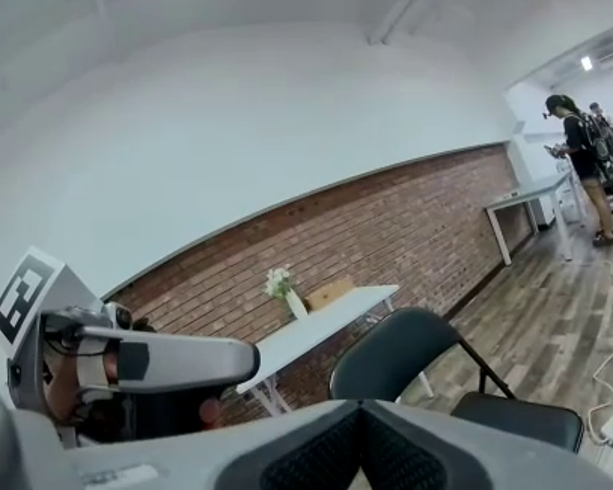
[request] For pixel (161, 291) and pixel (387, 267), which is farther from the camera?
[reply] pixel (387, 267)
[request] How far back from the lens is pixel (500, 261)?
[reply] 6.5 ft
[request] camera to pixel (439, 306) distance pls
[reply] 5.5 ft
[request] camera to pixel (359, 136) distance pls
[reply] 5.3 ft
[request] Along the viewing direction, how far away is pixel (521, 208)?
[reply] 7.6 ft
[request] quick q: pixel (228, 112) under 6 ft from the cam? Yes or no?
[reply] yes
